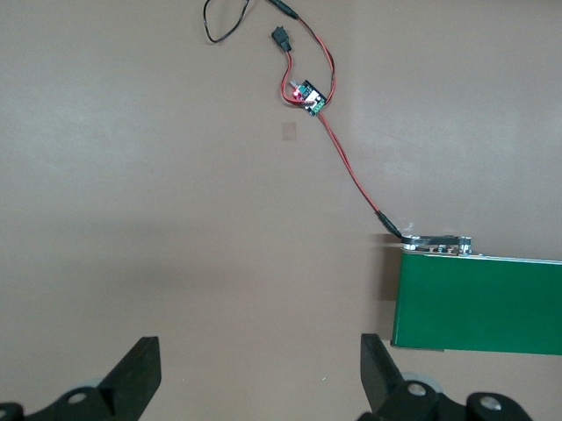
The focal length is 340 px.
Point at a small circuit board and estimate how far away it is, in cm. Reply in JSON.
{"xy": [305, 92], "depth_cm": 54.7}
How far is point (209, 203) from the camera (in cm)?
57.0
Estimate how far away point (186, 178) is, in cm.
56.5
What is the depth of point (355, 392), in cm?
61.1
